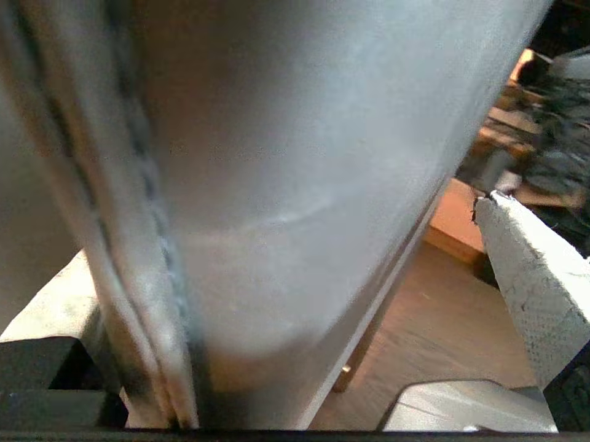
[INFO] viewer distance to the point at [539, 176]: 857 mm.
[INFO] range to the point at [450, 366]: 888 mm.
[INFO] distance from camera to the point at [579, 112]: 867 mm.
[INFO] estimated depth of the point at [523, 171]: 881 mm.
